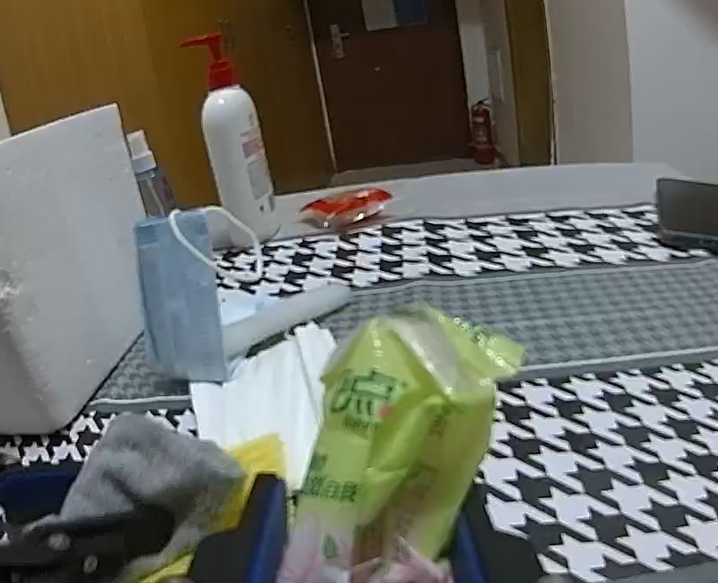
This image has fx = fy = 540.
[request] how far away is point (527,380) from the camera in this shot
[A] 24.7 cm
[B] 36.1 cm
[reply] A
[request] camera to point (182,18) distance pls
[A] 284.6 cm
[B] 157.8 cm
[reply] B
[request] Tell me the distance between point (452,472) and point (182,18).
[A] 187.0 cm
[B] 120.6 cm
[reply] A
[request] What's farther from the viewpoint: point (452,472) or point (534,357)?
[A] point (452,472)
[B] point (534,357)
[reply] B
[request] How far into the scene is point (686,111), counting from the camera?
[A] 190.4 cm
[B] 73.0 cm
[C] 117.9 cm
[reply] C
[request] Who's closer to the camera, point (624,105) or point (218,30)?
[A] point (624,105)
[B] point (218,30)
[reply] A
[request] I want to know how far point (624,105) is from point (218,30).
[A] 81.9 cm
[B] 150.9 cm
[reply] B
[request] Estimate the distance that separates point (534,357) and point (527,380). [centimetres]
[reply] 2.1 cm
